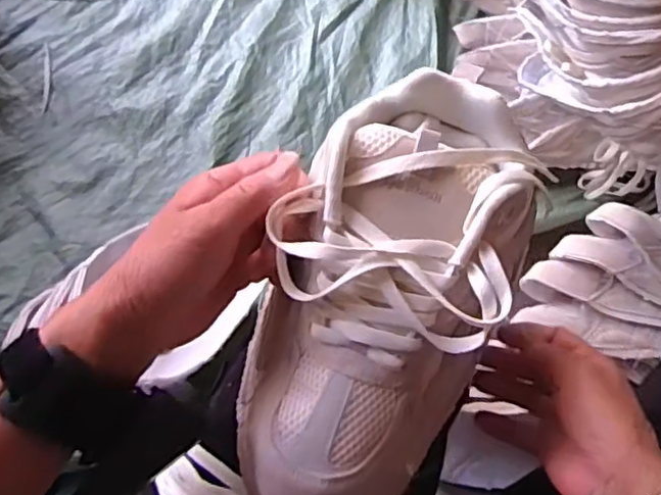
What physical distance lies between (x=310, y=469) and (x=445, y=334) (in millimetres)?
94

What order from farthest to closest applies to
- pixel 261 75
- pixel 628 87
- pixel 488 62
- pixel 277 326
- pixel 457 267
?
1. pixel 261 75
2. pixel 488 62
3. pixel 628 87
4. pixel 277 326
5. pixel 457 267

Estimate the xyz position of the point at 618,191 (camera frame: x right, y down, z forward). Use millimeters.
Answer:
(363, -70, 767)

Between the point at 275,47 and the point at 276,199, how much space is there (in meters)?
0.64

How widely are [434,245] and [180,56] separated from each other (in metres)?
0.71

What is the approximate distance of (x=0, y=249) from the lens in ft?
2.86

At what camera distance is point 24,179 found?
0.90 metres

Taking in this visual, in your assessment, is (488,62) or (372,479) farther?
(488,62)

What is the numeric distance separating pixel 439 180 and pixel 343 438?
13.9 cm

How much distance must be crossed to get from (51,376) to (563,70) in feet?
1.90

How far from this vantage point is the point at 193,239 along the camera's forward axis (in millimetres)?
325

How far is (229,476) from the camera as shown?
386 millimetres

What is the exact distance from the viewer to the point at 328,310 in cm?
34.2

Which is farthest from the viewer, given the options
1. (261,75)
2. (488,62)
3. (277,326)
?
(261,75)

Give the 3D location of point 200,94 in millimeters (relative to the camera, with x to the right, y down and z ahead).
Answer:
(-173, -212, 914)

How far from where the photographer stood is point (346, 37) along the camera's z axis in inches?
36.33

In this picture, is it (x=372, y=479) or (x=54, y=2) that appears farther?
(x=54, y=2)

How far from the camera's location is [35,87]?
0.93 metres

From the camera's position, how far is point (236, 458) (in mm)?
384

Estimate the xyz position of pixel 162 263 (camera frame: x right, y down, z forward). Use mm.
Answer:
(-77, 7, 326)

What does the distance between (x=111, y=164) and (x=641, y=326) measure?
685mm

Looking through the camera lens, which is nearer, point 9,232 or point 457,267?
point 457,267

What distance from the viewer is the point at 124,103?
923mm
